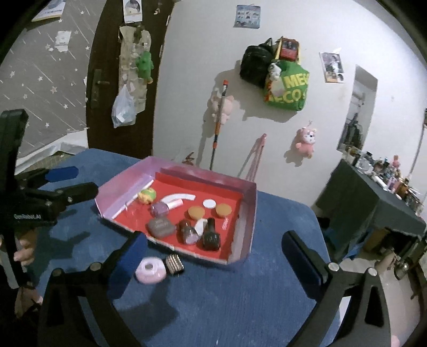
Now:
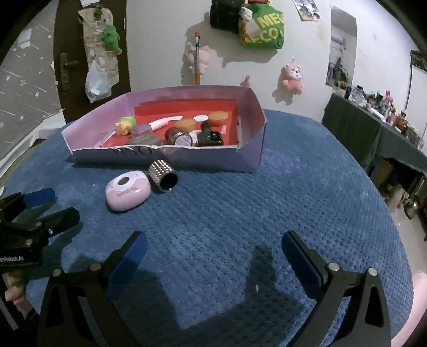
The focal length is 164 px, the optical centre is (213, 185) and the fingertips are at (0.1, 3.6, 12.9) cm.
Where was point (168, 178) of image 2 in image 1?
[179, 271]
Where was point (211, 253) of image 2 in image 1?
[197, 320]
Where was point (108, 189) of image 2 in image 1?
[137, 270]
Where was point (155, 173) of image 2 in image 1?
[171, 266]
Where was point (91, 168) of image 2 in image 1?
[116, 232]
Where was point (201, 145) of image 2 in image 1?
[204, 250]
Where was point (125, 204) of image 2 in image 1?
[149, 282]
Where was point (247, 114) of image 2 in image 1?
[247, 209]
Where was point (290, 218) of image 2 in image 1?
[248, 308]
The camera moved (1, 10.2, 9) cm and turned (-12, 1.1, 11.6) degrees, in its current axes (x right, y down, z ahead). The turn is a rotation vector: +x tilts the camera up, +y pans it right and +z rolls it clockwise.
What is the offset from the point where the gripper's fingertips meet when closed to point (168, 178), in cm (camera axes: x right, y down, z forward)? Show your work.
Match in image 1: (179, 271)
Lens distortion: too large to triangulate
Depth ≈ 17.9 cm
Right of the camera ≈ -5.1 cm
Down from the camera ≈ -0.8 cm
From the fingertips = (right, down, depth) - fingertips = (-5.1, -0.8, 17.9) - (0.1, 3.6, 12.9) = (-5.2, -4.4, 5.0) cm
Between the fingers? no
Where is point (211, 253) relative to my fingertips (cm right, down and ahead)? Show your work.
Match in image 1: (197, 320)
Lens distortion: too large to triangulate
Depth ≈ 12.3 cm
Right of the camera ≈ -0.2 cm
Down from the camera ≈ 5.4 cm
From the fingertips = (right, down, depth) - fingertips = (-0.2, 5.4, 12.3) - (0.1, 3.6, 12.9) = (-0.3, 1.8, -0.6) cm
Between the fingers? maybe
